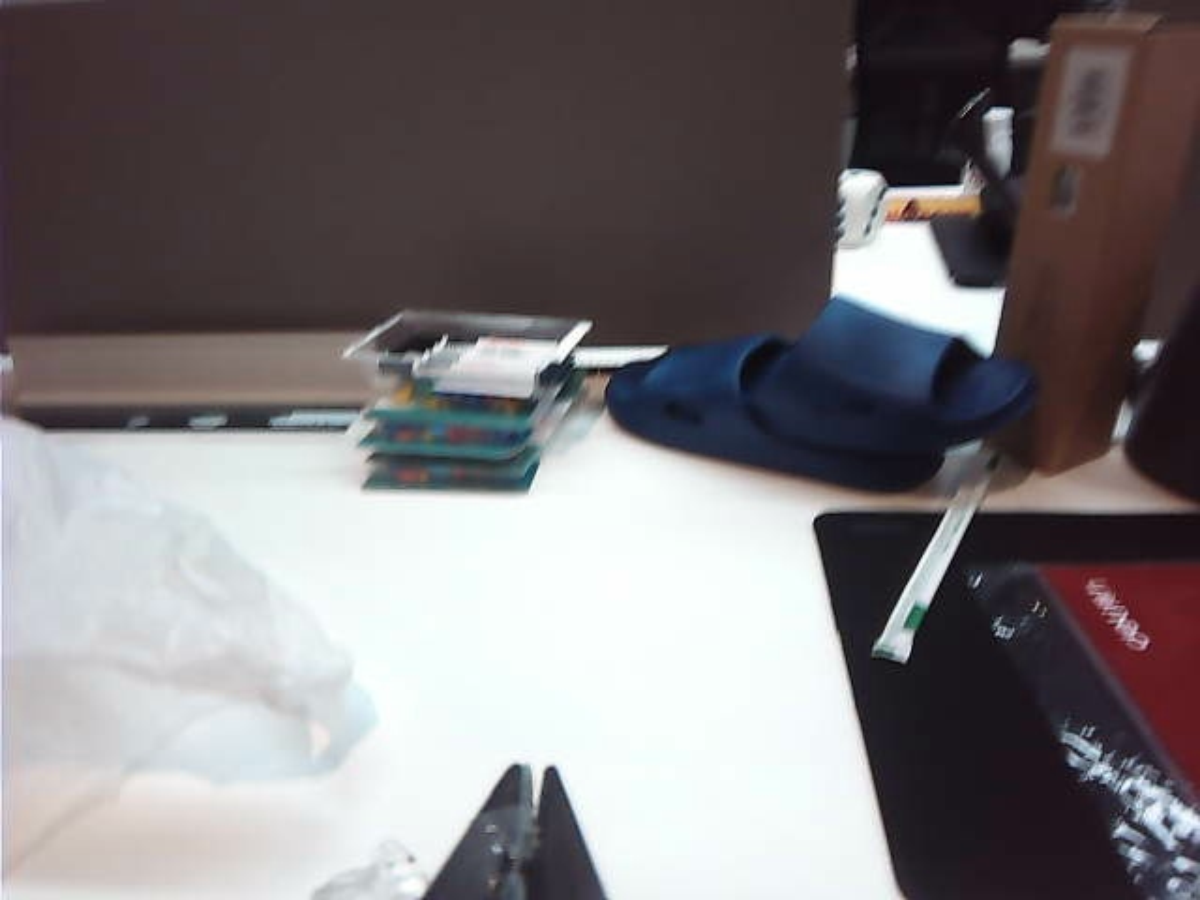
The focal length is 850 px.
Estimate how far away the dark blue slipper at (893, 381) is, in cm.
59.9
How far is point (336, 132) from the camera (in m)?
0.73
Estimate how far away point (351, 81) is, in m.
0.71
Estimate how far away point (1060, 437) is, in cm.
60.2
